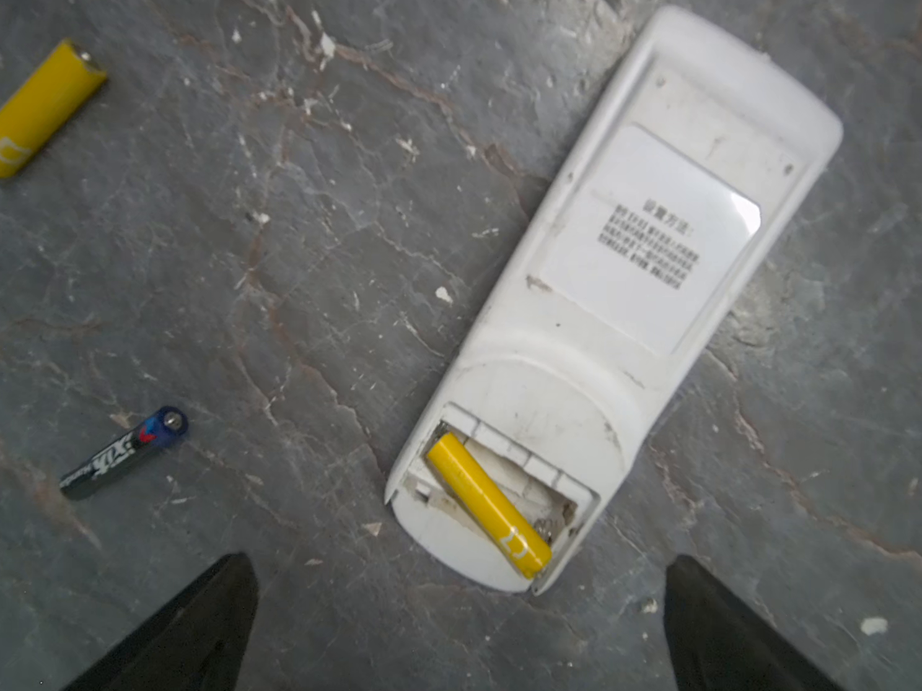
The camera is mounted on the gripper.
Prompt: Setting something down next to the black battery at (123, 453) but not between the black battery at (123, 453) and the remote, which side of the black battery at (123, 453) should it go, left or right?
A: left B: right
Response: A: left

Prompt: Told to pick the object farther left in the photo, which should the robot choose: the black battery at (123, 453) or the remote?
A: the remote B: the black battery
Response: B: the black battery

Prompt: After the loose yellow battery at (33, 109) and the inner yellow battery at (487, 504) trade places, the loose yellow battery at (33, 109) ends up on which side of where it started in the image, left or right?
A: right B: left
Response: A: right

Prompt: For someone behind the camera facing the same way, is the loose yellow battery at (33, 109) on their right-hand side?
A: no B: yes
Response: A: no

